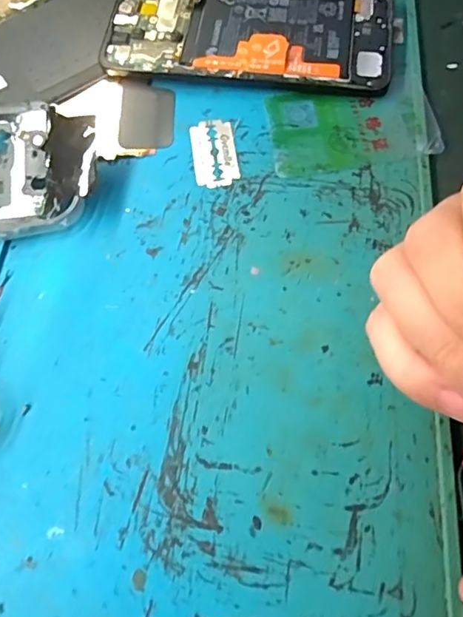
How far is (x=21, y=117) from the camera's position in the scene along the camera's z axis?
0.267 meters

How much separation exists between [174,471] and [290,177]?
0.476 ft

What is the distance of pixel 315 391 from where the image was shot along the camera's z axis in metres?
0.237

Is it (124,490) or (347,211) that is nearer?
(124,490)

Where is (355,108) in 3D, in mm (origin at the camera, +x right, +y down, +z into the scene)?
(67, -110, 278)

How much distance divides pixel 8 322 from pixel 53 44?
0.164 meters

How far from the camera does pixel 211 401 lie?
24.1 cm

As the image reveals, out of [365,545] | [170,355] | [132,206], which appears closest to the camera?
[365,545]

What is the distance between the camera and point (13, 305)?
263 mm

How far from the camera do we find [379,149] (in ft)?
0.881

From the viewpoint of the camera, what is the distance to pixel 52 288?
26.4 centimetres

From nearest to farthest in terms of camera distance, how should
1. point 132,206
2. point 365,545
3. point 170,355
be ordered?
point 365,545 → point 170,355 → point 132,206

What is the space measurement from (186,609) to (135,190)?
7.10 inches

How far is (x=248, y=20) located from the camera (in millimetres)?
289

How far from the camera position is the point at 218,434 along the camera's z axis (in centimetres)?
23.7

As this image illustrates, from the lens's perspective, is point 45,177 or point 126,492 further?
point 45,177

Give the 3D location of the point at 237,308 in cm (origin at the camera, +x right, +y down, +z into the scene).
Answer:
(0.3, -0.3, 25.3)

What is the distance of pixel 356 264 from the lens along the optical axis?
0.827 feet

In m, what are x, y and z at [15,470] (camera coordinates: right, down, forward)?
(-0.089, 0.063, 0.241)

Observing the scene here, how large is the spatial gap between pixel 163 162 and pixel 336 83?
0.102 metres

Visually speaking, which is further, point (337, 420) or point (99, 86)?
point (99, 86)

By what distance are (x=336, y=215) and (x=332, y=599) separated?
154 mm

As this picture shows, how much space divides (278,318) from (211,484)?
7.3cm
